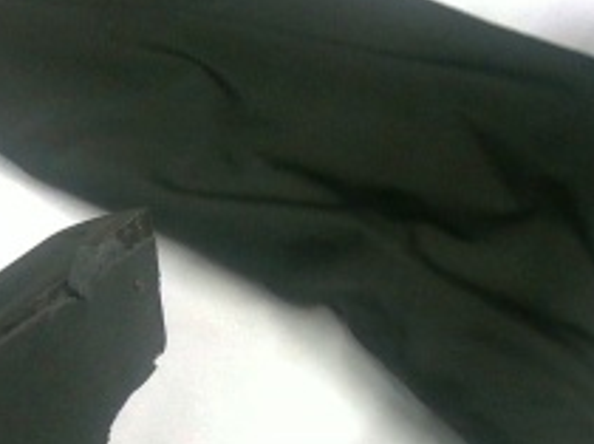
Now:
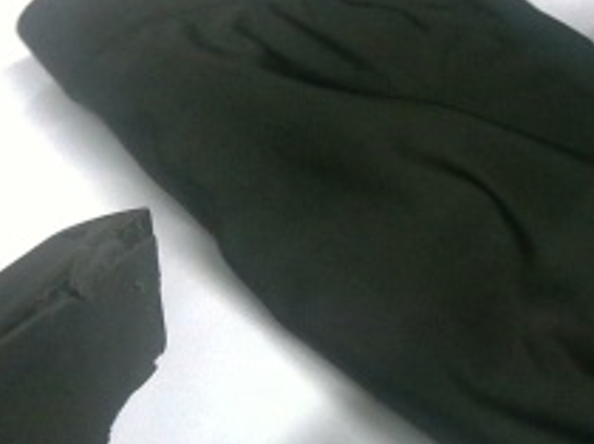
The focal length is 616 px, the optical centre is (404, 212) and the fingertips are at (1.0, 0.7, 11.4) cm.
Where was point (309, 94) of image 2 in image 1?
[41, 13]
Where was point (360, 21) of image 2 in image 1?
out of view
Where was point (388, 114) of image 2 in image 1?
[114, 20]
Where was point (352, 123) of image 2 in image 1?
[79, 28]
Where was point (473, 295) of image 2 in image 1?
[185, 131]
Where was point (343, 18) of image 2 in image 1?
out of view
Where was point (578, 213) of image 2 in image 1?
[282, 69]
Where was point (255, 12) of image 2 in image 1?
out of view
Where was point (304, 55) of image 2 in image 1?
out of view
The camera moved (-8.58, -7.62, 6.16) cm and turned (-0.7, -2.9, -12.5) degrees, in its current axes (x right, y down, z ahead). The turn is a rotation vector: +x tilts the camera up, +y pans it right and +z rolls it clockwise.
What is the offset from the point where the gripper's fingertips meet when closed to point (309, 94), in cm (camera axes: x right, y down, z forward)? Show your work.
Match in image 1: (41, 13)
Lens distortion: small
With the camera's turn undone = (41, 13) rotated by (0.7, 2.9, 12.5) degrees = (131, -59)
Shift in x = 131 - 309 = -178 px
Pixels from centre = 131 - 404 = -273 px
Depth = (focal length * move right - pixels from centre * move ahead) / shift = (616 * (-8.58) - (-273) * 6.16) / (-178) = (-5285.28 - (-1681.68)) / (-178) = -3603.6 / (-178) = 20.2 cm
Right of the camera = (x - centre x) * depth / focal length = (309 - 404) * 20.2 / 616 = -3.1 cm
Down from the camera = (y - centre y) * depth / focal length = (94 - 212) * 20.2 / 616 = -3.9 cm
From the fingertips = (right, down, depth) - fingertips = (-3.1, -3.9, 20.2) - (1.0, 0.7, 11.4) = (-4.1, -4.6, 8.8) cm
Would the fingertips close on that exact spot? no
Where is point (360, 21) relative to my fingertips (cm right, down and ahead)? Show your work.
Match in image 1: out of view, so can't triangulate
Estimated depth ~ 23.4 cm
Right of the camera = (x - centre x) * depth / focal length = (360 - 404) * 23.4 / 616 = -1.7 cm
Down from the camera = (y - centre y) * depth / focal length = (21 - 212) * 23.4 / 616 = -7.3 cm
From the fingertips = (right, down, depth) - fingertips = (-1.7, -7.3, 23.4) - (1.0, 0.7, 11.4) = (-2.7, -8.0, 12.0) cm
Would the fingertips close on that exact spot? no
